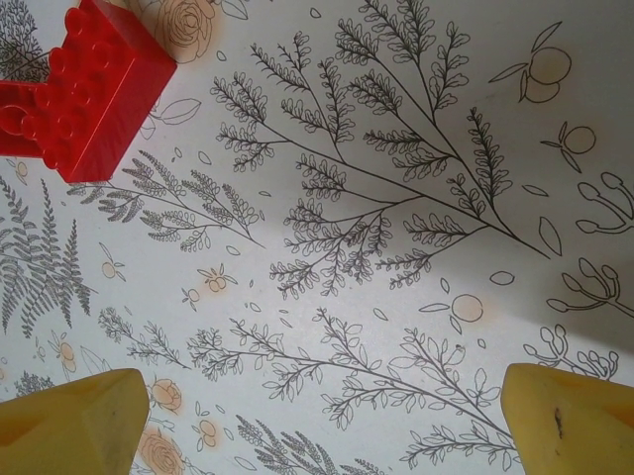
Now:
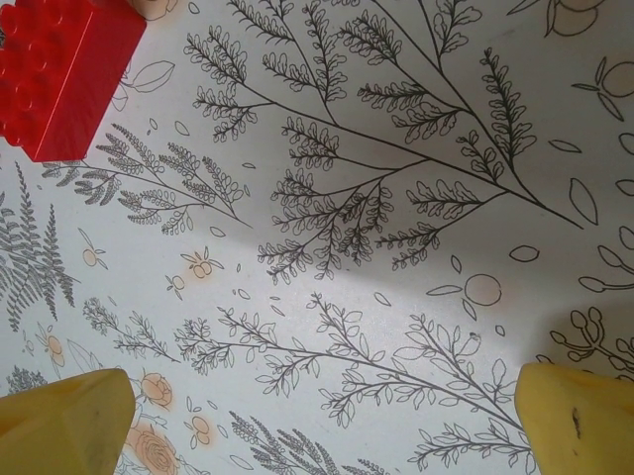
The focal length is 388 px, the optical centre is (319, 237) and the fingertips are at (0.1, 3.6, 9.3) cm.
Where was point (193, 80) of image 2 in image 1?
[217, 117]
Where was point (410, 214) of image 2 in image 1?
[406, 241]
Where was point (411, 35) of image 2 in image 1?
[410, 92]
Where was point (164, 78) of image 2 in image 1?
[191, 113]
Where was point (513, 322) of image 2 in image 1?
[493, 336]
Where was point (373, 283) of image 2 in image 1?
[373, 300]
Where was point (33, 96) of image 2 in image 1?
[74, 127]
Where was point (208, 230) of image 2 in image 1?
[224, 248]
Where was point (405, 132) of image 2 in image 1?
[403, 172]
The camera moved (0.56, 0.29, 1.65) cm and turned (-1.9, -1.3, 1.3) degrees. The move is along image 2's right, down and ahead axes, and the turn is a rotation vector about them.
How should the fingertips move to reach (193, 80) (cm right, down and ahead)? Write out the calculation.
In image 1: (217, 117)
Lens distortion: small
Without the rotation = (217, 117) rotated by (1.9, 1.3, -1.3) degrees = (222, 106)
Shift in x = 222 - 193 = 29 px
Pixels from centre = 222 - 319 = -97 px
Depth = (focal length * move right - pixels from centre * move ahead) / shift = (388 * 0.56 - (-97) * 1.65) / 29 = (217.28 - (-160.05)) / 29 = 377.33 / 29 = 13.0 cm
Right of the camera = (x - centre x) * depth / focal length = (193 - 319) * 13.0 / 388 = -4.2 cm
Down from the camera = (y - centre y) * depth / focal length = (80 - 237) * 13.0 / 388 = -5.3 cm
From the fingertips = (right, down, depth) - fingertips = (-4.2, -5.3, 13.0) - (0.1, 3.6, 9.3) = (-4.3, -8.9, 3.7) cm
Between the fingers? no
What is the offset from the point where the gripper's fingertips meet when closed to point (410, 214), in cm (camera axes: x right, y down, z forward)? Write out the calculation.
In image 1: (406, 241)
Lens distortion: small
Without the rotation = (406, 241) rotated by (1.9, 1.3, -1.3) degrees = (415, 226)
Shift in y = 226 - 214 = 12 px
Pixels from centre = 226 - 237 = -11 px
Depth = (focal length * move down - pixels from centre * move ahead) / shift = (388 * 0.29 - (-11) * 1.65) / 12 = (112.52 - (-18.15)) / 12 = 130.67 / 12 = 10.9 cm
Right of the camera = (x - centre x) * depth / focal length = (410 - 319) * 10.9 / 388 = 2.6 cm
Down from the camera = (y - centre y) * depth / focal length = (214 - 237) * 10.9 / 388 = -0.6 cm
From the fingertips = (right, down, depth) - fingertips = (2.6, -0.6, 10.9) - (0.1, 3.6, 9.3) = (2.5, -4.2, 1.6) cm
Between the fingers? no
